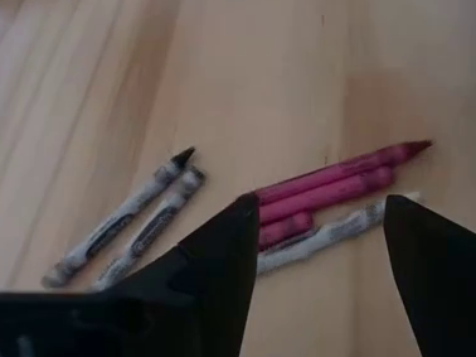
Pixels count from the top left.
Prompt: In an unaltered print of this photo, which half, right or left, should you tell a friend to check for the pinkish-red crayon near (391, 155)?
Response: right

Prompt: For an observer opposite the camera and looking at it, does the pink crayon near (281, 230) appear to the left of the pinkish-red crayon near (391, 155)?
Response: no

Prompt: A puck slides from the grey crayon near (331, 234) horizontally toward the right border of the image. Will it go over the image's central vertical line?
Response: no

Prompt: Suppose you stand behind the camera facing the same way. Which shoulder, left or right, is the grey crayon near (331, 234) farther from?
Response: left

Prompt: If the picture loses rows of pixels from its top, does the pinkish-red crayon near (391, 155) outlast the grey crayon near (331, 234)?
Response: no

